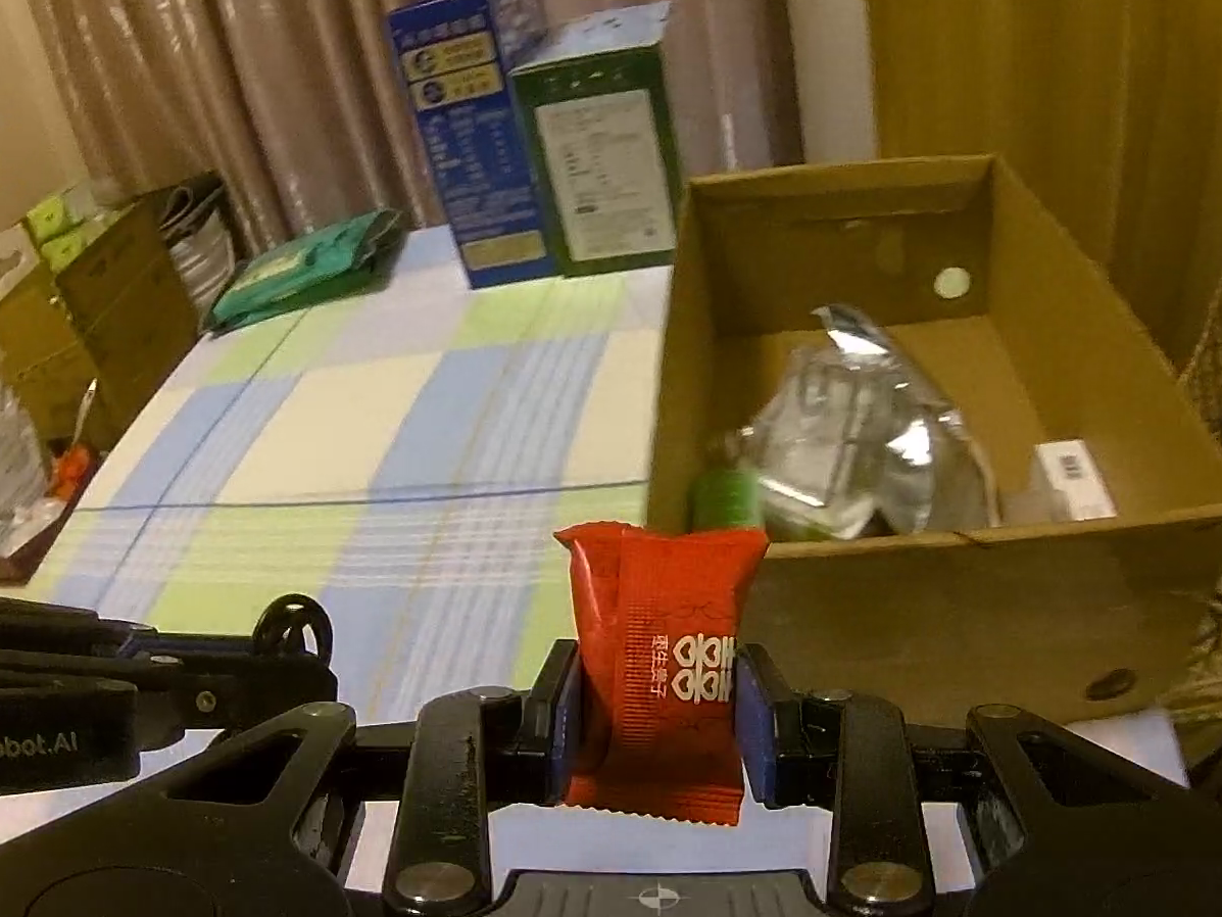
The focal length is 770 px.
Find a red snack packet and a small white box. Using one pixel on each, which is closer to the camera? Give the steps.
Red snack packet: pixel (656, 604), depth: about 14.2 cm
Small white box: pixel (1065, 475), depth: about 34.9 cm
Comparison: 14.2 < 34.9
Closer to the camera: red snack packet
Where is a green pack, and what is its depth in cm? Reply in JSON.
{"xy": [344, 258], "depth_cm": 73.0}
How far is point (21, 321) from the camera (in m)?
1.01
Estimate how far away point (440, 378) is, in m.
0.60
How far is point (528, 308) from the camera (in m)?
0.66
